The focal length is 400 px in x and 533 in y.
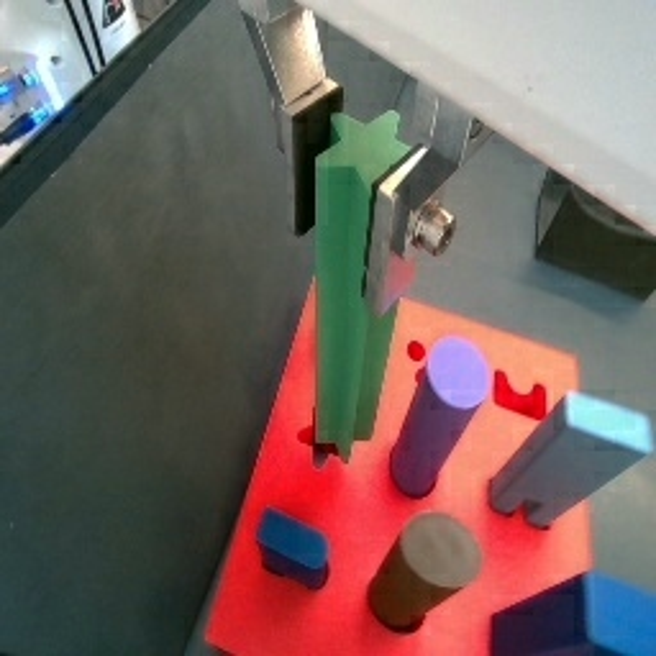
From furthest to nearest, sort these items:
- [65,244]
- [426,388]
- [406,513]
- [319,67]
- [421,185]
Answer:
1. [406,513]
2. [65,244]
3. [426,388]
4. [319,67]
5. [421,185]

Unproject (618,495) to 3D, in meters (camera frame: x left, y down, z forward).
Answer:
(-0.252, 0.104, 0.335)

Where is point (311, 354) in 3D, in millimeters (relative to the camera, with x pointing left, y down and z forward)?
(7, 14, 323)

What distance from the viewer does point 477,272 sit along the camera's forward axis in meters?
0.437

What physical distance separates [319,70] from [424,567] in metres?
0.146

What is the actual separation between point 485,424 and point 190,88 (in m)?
0.303

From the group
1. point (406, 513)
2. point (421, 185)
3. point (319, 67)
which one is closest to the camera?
point (421, 185)

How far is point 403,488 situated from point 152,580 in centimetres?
17.2

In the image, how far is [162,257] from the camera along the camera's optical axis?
0.286 m

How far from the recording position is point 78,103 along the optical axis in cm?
30.4

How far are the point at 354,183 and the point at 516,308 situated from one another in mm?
352

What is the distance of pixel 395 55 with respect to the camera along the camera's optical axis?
0.261ft

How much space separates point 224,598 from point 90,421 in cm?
11.5

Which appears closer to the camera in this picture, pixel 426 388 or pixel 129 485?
pixel 426 388

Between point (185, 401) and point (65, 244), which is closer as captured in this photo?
point (65, 244)

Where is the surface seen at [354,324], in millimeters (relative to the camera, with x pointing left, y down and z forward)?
(-13, -2, 157)

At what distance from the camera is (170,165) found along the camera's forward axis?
0.979ft

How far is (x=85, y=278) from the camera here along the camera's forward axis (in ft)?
0.813

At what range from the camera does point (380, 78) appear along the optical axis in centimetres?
53.3

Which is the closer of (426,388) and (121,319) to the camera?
(426,388)

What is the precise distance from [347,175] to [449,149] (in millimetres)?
35

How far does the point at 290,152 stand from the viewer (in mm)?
129

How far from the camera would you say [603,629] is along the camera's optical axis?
15.7 centimetres
